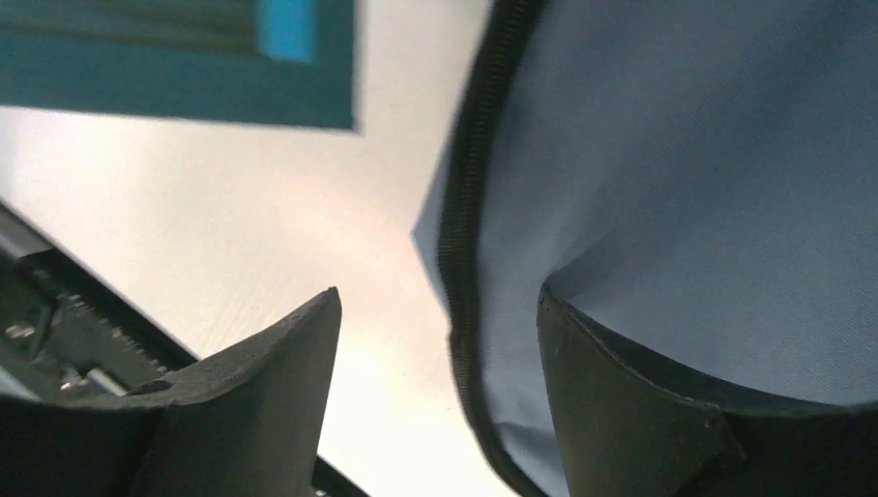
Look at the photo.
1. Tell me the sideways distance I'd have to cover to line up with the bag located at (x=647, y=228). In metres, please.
Roughly 0.081 m to the right.
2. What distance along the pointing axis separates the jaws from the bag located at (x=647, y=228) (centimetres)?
3.3 cm or so.
